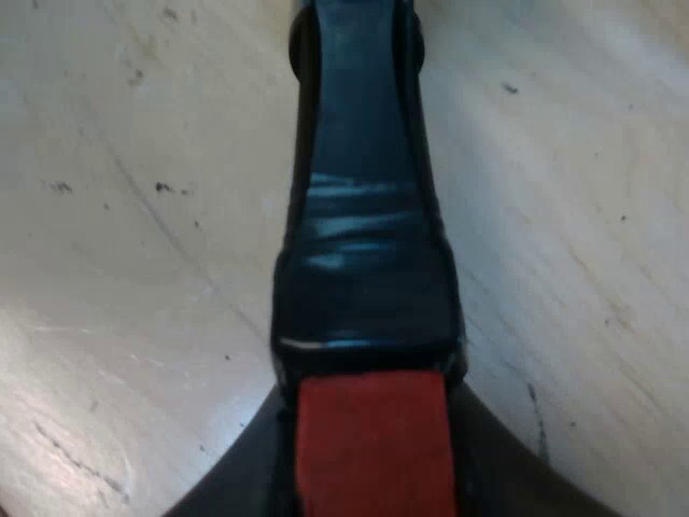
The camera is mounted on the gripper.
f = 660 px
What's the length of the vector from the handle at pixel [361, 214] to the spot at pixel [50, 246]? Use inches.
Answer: 4.6 in
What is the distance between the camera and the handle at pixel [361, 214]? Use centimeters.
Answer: 9.5 cm
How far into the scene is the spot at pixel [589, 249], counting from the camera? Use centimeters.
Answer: 18.3 cm
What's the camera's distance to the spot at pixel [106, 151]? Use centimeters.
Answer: 18.7 cm
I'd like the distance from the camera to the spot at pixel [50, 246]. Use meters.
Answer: 0.177 m
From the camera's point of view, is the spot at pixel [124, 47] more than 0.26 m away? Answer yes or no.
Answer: No
